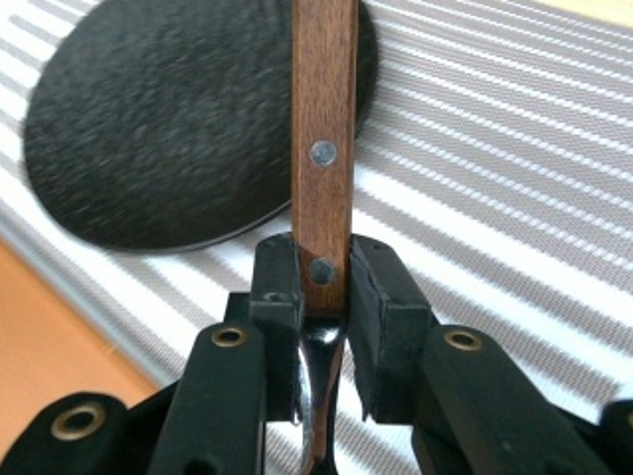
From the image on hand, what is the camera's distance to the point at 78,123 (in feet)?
0.810

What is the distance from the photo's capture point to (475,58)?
0.784ft

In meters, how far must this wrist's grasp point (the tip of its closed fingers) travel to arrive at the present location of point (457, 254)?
0.106

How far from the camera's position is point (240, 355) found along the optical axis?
6.3 centimetres

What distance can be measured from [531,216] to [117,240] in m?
0.191

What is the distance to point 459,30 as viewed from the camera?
0.249 m

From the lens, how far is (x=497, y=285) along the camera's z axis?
190 millimetres

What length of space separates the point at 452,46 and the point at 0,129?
29.4 centimetres

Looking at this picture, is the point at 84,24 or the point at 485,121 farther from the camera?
the point at 84,24

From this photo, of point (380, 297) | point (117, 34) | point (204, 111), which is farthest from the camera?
point (117, 34)

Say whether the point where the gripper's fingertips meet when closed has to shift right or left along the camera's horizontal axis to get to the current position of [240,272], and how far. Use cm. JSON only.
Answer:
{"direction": "left", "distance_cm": 3.6}

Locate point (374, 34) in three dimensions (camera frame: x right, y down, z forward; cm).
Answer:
(2.9, -10.4, 22.2)

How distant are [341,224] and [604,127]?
183mm

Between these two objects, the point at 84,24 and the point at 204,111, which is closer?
the point at 204,111

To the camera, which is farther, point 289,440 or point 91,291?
point 91,291

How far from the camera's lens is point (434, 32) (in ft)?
0.820

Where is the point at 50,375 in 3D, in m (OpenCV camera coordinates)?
(-0.130, 0.067, 0.198)

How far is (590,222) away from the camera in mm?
195

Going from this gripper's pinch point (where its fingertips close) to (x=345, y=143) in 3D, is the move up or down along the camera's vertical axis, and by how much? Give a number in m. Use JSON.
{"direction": "up", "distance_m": 0.026}

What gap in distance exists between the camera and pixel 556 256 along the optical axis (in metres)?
0.192

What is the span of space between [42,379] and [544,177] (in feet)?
0.844

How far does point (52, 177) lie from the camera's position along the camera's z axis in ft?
0.744

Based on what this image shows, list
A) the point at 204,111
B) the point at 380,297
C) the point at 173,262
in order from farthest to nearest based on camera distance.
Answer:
the point at 204,111 → the point at 173,262 → the point at 380,297

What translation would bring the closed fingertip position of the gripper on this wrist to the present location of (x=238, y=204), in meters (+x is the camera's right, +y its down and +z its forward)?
(-0.036, -0.022, 0.089)

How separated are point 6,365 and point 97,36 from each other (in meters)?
0.210

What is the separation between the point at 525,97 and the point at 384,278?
7.39 inches

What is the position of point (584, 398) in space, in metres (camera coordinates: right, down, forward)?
(0.100, 0.060, 0.169)
